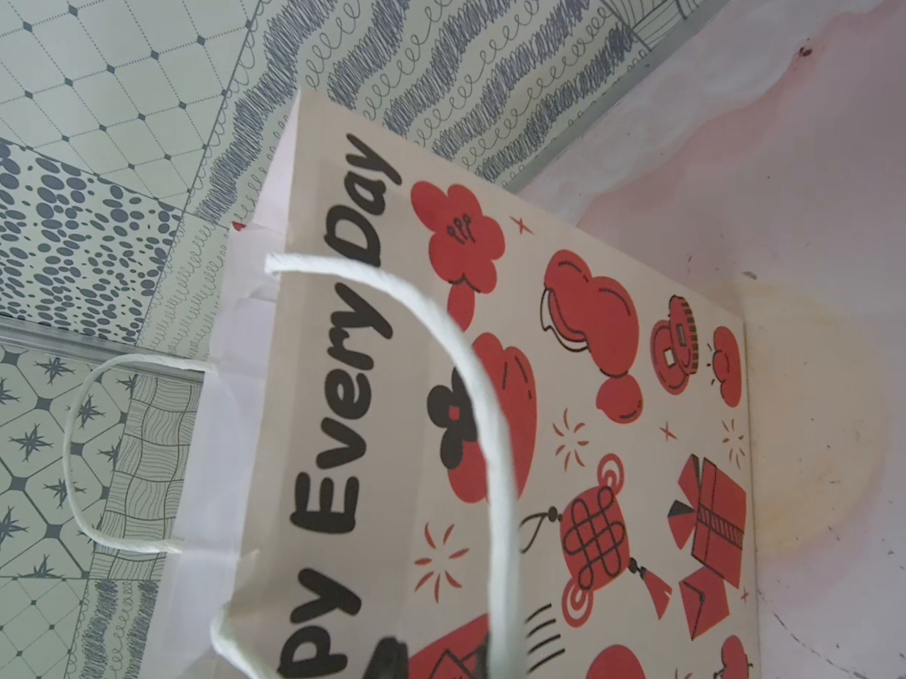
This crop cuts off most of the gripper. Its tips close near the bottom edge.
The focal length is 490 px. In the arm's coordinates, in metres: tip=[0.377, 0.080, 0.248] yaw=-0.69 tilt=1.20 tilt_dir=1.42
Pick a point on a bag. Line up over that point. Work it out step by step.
Bag: pixel (609, 355)
Spot straight below the gripper: (850, 652)
Error right in the image ≈ -0.017 m
Error up in the image ≈ 0.105 m
Image right, in the arm's axes = (cos(yaw), sin(yaw)) = (cos(-0.69), sin(-0.69)) = (0.771, -0.637)
Image up, in the arm's axes = (-sin(yaw), cos(yaw)) = (0.637, 0.771)
Move = error right × image right + error up × image up = -0.017 × (0.771, -0.637) + 0.105 × (0.637, 0.771) = (0.054, 0.092) m
Target = tip + move = (0.377, 0.080) + (0.054, 0.092) = (0.431, 0.172) m
Length of the move = √(0.054² + 0.092²) = 0.107 m
Lined up already (within 0.02 m)? 0.107 ≥ 0.02, so no
